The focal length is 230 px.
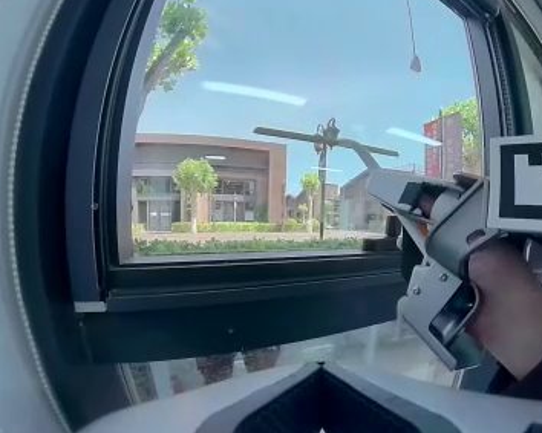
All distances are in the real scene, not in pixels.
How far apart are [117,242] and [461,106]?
0.78 metres

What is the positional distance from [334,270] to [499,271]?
19.4 centimetres

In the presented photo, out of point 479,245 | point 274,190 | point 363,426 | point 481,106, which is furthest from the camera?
point 481,106

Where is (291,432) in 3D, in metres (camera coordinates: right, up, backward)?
(0.004, -0.086, -0.069)

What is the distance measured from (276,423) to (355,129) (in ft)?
1.43

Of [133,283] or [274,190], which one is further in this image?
[274,190]

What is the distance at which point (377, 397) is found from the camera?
0.194 ft

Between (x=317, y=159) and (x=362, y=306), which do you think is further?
(x=317, y=159)

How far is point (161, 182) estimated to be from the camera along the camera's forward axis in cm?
31.8

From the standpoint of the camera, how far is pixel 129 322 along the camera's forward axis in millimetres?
212

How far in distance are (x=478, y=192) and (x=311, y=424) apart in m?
0.16

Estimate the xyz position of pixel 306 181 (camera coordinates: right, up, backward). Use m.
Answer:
(0.057, 0.058, -0.373)

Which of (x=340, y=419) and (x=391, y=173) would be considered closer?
(x=340, y=419)

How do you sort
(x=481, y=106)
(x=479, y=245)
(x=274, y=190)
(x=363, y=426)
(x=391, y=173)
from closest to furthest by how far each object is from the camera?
(x=363, y=426), (x=479, y=245), (x=391, y=173), (x=274, y=190), (x=481, y=106)

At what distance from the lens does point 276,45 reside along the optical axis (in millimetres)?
365

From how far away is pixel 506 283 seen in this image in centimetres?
9.6

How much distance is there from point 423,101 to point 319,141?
0.988 ft

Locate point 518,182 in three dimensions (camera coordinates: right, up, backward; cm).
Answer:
(13.3, 2.5, -8.6)

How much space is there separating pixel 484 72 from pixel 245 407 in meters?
0.88

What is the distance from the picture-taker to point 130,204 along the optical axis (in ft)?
0.91

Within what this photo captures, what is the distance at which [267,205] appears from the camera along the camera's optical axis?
35.5 centimetres

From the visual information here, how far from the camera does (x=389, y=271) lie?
29.1 cm

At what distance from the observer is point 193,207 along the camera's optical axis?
1.080 ft
